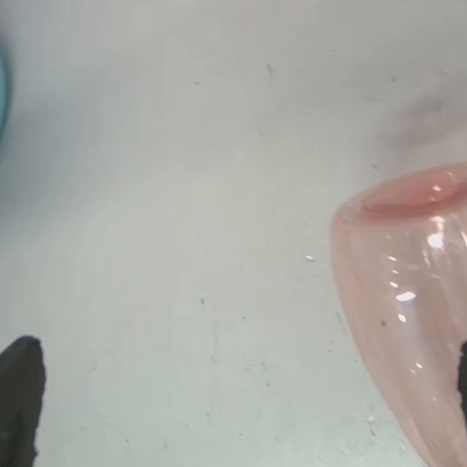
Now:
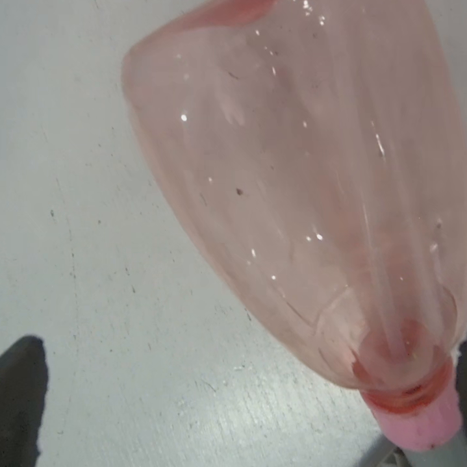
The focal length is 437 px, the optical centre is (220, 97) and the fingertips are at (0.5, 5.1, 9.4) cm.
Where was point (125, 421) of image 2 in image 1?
out of view
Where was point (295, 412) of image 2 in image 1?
out of view
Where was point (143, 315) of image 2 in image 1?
[275, 410]
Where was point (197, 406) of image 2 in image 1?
out of view
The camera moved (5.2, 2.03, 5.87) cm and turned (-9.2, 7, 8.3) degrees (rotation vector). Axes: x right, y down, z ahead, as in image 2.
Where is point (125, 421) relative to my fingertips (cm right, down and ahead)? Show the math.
Match in image 1: out of view, so can't triangulate
Estimated depth ≈ 19.4 cm
Right of the camera ≈ -4.3 cm
Down from the camera ≈ 13.5 cm
From the fingertips = (right, down, depth) - fingertips = (-4.3, 13.5, 19.4) - (0.5, 5.1, 9.4) = (-4.8, 8.4, 10.0) cm
Between the fingers? no
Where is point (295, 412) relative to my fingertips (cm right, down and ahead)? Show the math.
Match in image 1: out of view, so can't triangulate
Estimated depth ≈ 16.8 cm
Right of the camera ≈ 2.8 cm
Down from the camera ≈ 11.3 cm
From the fingertips = (right, down, depth) - fingertips = (2.8, 11.3, 16.8) - (0.5, 5.1, 9.4) = (2.3, 6.2, 7.4) cm
Between the fingers? no
